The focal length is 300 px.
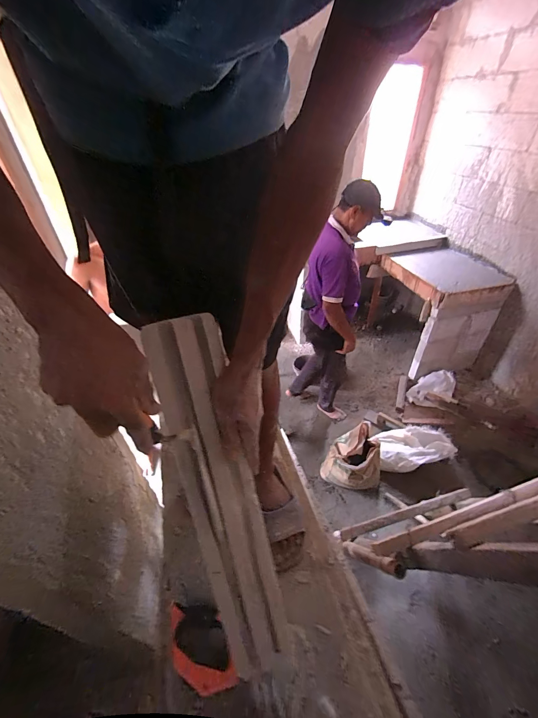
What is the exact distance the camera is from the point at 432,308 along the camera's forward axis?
2.402m

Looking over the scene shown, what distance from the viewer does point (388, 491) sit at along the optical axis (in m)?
2.002

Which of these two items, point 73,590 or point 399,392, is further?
point 399,392

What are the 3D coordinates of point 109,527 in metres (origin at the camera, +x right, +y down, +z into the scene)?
(-0.568, 0.600, 1.081)

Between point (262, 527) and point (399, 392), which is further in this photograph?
point (399, 392)

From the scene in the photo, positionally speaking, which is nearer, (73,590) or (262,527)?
(262,527)

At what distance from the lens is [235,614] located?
1.596ft

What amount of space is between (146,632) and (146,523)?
0.435 m

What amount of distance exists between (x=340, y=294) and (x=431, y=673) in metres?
1.865

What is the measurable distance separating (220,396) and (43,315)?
216 millimetres

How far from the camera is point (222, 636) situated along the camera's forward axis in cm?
63.5

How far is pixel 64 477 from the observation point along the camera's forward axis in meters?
0.838

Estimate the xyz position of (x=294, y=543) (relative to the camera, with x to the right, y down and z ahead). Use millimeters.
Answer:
(58, 429, 705)

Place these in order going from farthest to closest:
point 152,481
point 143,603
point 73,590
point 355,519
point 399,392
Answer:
point 399,392, point 152,481, point 355,519, point 143,603, point 73,590

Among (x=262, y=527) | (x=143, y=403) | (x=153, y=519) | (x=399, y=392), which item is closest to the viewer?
(x=143, y=403)

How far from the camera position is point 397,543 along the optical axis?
96.8cm

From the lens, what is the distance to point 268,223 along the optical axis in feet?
1.137

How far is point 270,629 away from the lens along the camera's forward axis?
1.644 ft

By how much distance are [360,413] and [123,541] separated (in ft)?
6.142

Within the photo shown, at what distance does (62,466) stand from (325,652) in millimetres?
770

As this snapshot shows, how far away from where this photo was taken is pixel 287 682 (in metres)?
0.565

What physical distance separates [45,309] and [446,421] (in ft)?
8.853

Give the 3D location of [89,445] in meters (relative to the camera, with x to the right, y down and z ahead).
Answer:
(-0.607, 0.291, 1.025)
